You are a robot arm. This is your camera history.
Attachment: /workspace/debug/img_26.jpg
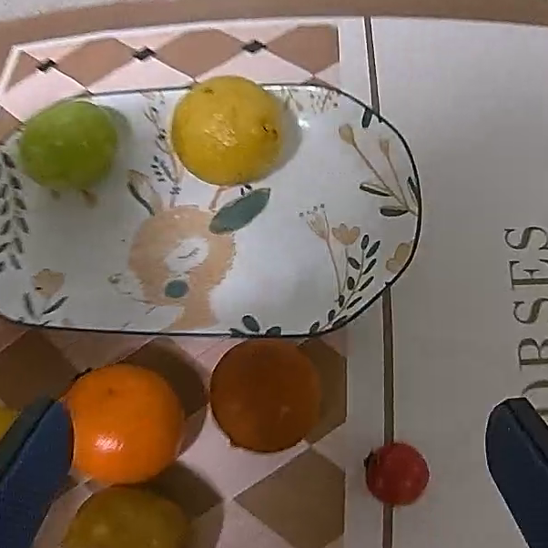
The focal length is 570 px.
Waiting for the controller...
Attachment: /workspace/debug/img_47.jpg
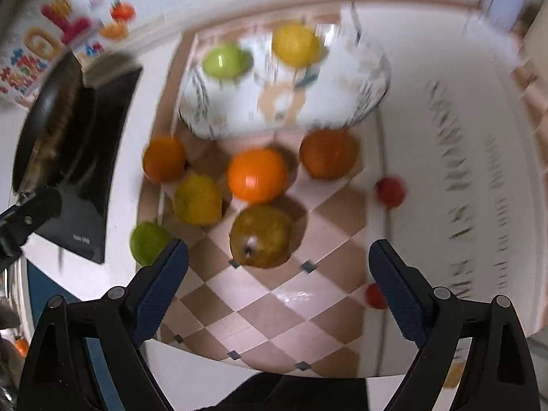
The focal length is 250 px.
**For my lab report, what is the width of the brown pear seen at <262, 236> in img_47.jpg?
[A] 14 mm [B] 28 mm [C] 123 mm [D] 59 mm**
D

